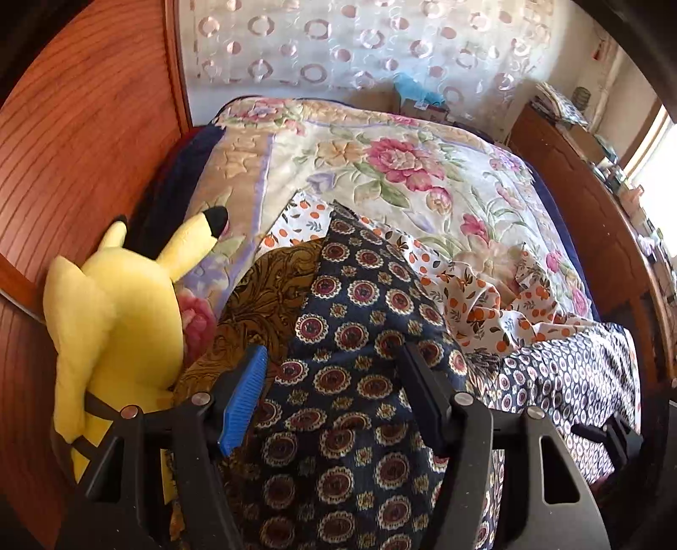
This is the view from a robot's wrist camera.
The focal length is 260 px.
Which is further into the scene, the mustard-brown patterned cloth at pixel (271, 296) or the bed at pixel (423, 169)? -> the bed
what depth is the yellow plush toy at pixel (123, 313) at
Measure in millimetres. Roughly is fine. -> approx. 212 mm
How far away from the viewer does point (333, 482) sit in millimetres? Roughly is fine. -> approx. 77 mm
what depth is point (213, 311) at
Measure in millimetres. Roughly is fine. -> approx. 366 mm
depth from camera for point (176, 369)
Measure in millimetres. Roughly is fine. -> approx. 288 mm
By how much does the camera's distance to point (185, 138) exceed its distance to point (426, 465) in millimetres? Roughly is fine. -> approx. 512 mm
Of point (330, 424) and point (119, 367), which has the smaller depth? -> point (330, 424)
